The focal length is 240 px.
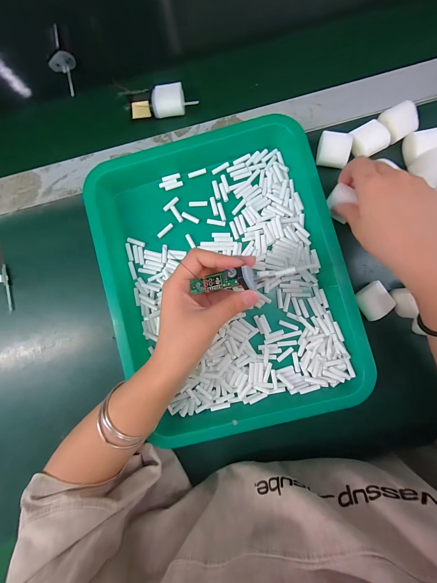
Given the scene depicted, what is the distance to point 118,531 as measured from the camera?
0.681 feet

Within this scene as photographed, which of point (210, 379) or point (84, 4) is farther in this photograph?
point (84, 4)

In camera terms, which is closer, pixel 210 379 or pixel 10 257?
pixel 210 379

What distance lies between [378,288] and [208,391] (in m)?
0.229

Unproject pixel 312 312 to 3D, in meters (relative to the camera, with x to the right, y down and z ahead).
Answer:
(0.110, 0.024, 0.284)

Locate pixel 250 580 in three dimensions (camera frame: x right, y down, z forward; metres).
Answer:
(0.023, 0.203, 0.170)

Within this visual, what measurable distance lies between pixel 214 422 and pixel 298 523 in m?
0.111

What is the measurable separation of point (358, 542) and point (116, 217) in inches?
14.36

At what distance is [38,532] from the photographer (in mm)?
202

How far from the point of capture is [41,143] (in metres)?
1.021

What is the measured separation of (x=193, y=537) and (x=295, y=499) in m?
0.095

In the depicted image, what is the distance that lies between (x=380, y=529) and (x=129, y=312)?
0.288 metres

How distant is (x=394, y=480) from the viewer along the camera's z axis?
0.662 feet

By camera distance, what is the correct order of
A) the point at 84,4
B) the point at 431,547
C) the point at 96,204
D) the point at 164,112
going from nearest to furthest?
the point at 431,547, the point at 96,204, the point at 164,112, the point at 84,4

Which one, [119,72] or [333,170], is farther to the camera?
[119,72]

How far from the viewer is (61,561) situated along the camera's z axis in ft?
0.612

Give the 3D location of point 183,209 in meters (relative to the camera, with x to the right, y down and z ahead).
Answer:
(-0.043, -0.101, 0.298)

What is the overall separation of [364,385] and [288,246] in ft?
0.552

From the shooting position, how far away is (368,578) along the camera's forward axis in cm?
15.2

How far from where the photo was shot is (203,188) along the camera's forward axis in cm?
30.0

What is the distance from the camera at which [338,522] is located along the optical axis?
0.180 m

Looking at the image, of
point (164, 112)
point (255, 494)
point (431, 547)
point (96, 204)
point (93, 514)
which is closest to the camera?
point (431, 547)

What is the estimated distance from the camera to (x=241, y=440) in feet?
0.959
